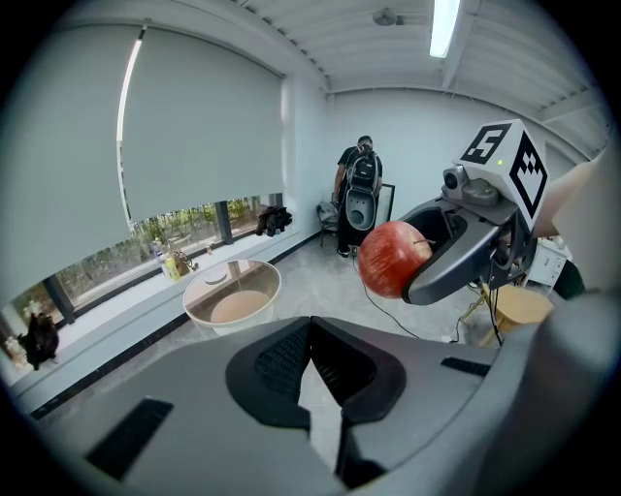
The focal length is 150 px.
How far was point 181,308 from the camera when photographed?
100.7cm

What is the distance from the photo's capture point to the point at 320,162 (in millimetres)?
2551

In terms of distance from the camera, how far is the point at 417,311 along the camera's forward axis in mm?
1221

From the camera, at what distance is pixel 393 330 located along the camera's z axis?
42.12 inches

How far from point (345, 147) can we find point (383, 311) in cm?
285.4

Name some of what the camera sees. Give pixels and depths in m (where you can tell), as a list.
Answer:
- apple (388,257): 0.106 m
- small white plate (215,276): 0.939 m
- round glass-topped table (194,309)
- person (346,159)

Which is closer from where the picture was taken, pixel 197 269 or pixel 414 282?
pixel 414 282

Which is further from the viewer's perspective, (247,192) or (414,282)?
(247,192)

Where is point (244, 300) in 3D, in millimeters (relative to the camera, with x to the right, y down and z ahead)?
(-521, 418, 1050)

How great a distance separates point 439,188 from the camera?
1994 millimetres

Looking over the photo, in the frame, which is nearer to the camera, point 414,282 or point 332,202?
point 414,282

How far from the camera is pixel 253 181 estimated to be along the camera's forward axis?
1.676 m

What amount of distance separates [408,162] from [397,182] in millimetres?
420

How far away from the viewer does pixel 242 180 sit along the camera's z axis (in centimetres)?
152.8

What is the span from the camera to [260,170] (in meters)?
1.719

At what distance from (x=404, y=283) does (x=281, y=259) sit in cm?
215.1

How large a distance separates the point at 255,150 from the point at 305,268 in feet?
5.483

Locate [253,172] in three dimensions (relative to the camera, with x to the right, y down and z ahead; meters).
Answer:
(-0.707, -0.928, 1.636)
